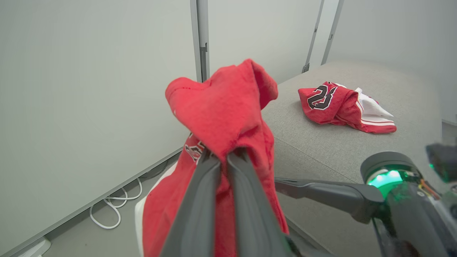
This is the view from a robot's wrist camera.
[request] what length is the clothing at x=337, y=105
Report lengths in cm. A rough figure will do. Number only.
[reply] 24
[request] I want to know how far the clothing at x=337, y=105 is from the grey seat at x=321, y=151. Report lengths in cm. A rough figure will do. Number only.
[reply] 11
